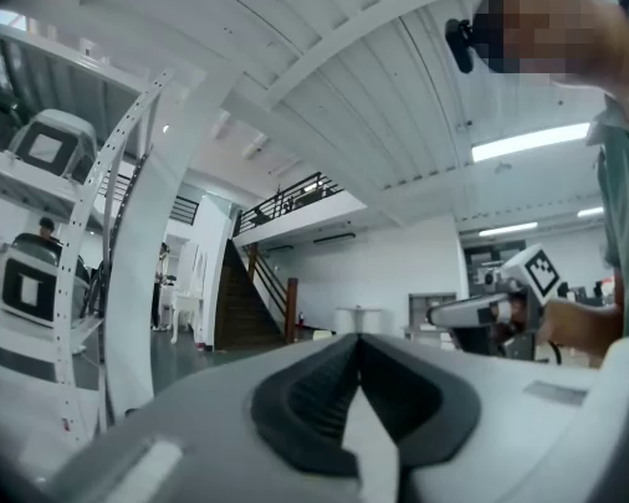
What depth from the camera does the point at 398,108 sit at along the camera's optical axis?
4.548 feet

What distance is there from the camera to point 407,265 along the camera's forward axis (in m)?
3.565

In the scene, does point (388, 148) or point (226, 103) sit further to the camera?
point (388, 148)

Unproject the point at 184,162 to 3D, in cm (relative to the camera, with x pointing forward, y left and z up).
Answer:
(95.1, 77.3, 50.2)

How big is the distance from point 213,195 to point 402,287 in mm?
8129

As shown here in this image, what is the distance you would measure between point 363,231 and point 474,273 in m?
3.802

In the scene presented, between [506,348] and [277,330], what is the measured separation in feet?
13.546

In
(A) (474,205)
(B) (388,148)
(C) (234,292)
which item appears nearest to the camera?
(B) (388,148)

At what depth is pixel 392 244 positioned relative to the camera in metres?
3.907

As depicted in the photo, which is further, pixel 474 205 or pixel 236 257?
pixel 236 257

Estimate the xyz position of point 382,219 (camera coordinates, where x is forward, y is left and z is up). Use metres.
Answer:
(3.938, -1.499, 0.727)

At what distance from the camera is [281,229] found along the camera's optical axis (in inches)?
181.05

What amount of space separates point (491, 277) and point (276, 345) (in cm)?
370.5

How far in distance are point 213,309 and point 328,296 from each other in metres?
2.819

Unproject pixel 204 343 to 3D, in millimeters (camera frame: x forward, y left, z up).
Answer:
(2596, 1705, -1383)

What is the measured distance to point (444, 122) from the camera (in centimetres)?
137.1

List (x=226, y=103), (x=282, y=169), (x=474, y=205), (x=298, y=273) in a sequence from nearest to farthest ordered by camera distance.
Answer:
(x=226, y=103) < (x=474, y=205) < (x=298, y=273) < (x=282, y=169)

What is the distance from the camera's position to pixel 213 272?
9.560 ft

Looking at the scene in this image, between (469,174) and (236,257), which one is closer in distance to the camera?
(469,174)

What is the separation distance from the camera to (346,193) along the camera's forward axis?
3.339 m

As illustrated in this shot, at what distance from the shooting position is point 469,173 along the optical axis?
1852 millimetres

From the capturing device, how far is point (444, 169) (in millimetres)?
2055

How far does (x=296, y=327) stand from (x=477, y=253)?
5.954m
